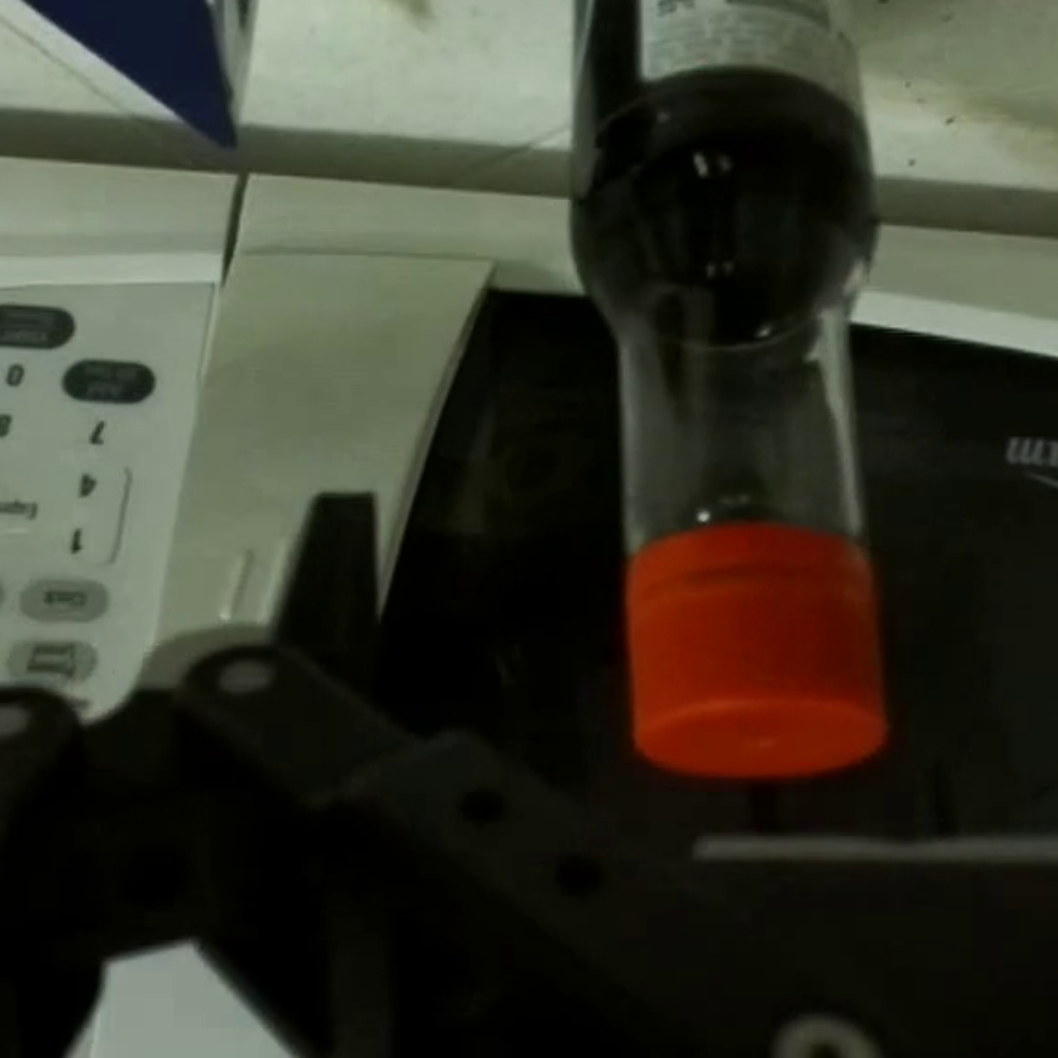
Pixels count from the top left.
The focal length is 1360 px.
Q: Please work out how wide the orange-red cap is. No need to be exact. Spell it out.
A: Three centimetres.
Q: Which of these two is further from the camera: the orange-red cap, the bottle?
A: The bottle.
